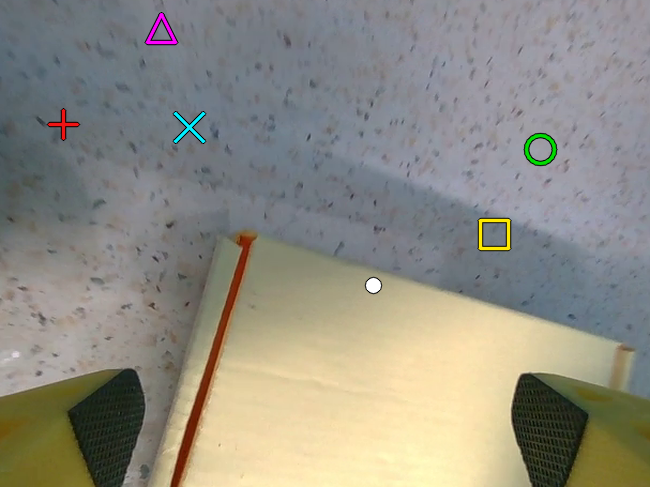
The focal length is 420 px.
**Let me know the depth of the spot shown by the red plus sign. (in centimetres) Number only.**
13.4

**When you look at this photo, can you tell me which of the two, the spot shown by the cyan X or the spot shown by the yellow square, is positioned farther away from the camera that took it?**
spot shown by the yellow square

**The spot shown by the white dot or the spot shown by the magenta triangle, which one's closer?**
spot shown by the white dot

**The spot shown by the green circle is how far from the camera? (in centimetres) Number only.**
19.6

